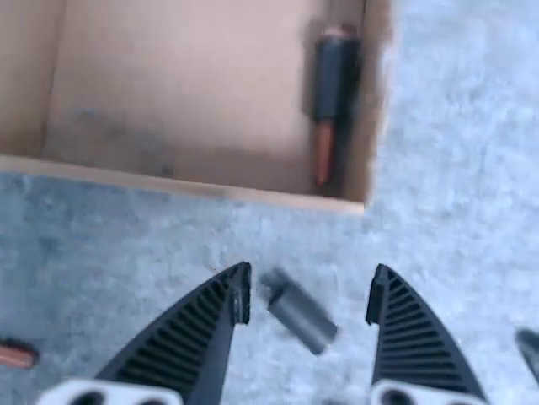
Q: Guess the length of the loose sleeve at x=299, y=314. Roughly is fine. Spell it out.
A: five centimetres
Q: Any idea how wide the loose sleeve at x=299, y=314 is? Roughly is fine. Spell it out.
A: two centimetres
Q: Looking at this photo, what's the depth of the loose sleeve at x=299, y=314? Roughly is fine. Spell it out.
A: eighteen centimetres
